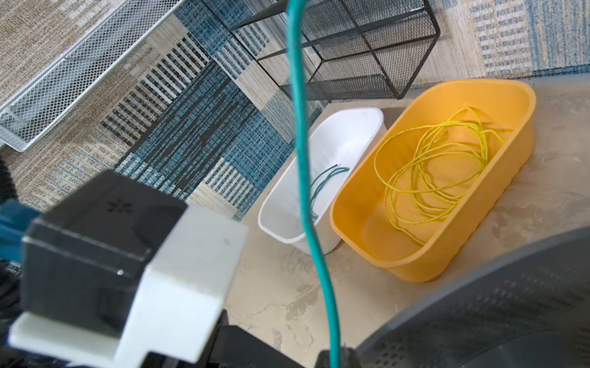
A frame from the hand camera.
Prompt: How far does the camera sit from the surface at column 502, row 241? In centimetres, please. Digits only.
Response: 26.6

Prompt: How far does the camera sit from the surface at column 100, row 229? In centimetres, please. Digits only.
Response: 7.7

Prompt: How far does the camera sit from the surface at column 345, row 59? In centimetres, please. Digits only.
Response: 62.9

